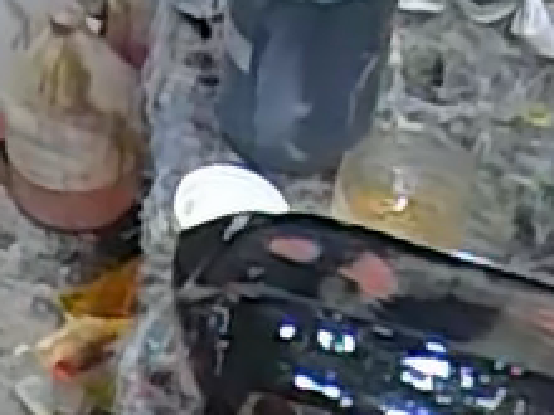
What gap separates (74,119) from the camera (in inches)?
62.06

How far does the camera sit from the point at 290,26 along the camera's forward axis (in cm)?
74.8

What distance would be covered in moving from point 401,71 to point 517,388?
0.343m

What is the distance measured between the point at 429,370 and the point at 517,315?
4.7 centimetres

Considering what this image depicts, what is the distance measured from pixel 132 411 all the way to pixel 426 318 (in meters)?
0.195

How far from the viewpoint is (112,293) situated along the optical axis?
58.07 inches

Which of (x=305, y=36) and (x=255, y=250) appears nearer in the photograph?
(x=255, y=250)

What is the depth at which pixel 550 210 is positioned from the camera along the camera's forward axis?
849 mm

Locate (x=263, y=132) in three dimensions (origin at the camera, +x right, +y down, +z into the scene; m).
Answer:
(-0.008, -0.042, 0.828)

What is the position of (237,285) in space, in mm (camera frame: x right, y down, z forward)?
(-17, 33, 628)

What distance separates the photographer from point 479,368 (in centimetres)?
62.0

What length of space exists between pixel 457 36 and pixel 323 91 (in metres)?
0.181

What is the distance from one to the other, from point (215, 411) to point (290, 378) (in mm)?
113

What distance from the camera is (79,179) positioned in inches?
64.25

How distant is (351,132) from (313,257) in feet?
0.738

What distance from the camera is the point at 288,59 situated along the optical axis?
2.529 ft

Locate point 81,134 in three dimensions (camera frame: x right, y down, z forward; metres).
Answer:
(-0.212, -0.079, 1.592)

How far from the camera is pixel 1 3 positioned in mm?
1661

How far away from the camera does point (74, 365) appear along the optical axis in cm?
138.2
